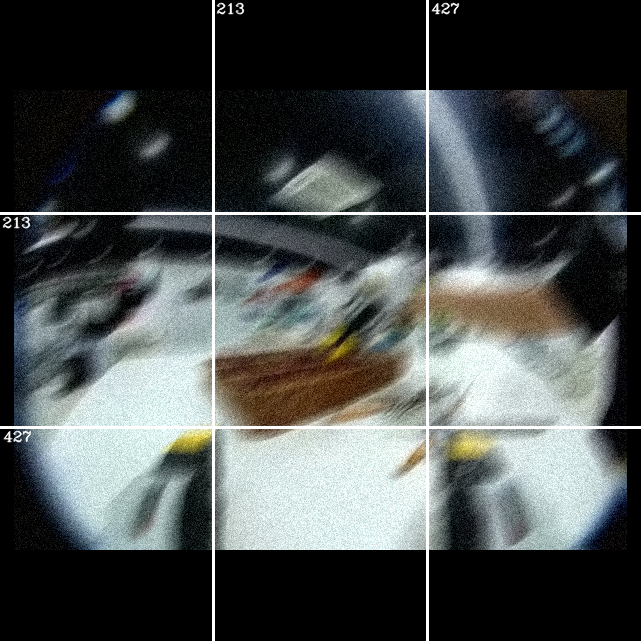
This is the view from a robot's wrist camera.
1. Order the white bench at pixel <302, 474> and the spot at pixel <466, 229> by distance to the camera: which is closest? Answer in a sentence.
The white bench at pixel <302, 474> is nearer the lens.
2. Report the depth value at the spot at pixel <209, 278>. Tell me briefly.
About 372 centimeters.
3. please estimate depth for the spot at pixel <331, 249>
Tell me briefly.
Roughly 406 centimeters from the viewpoint.
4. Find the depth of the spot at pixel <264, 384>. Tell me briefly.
Around 27 centimeters.
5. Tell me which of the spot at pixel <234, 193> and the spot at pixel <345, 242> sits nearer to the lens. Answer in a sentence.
The spot at pixel <234, 193> is closer.
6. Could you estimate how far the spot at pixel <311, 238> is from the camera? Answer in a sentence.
It's 368 centimeters away.
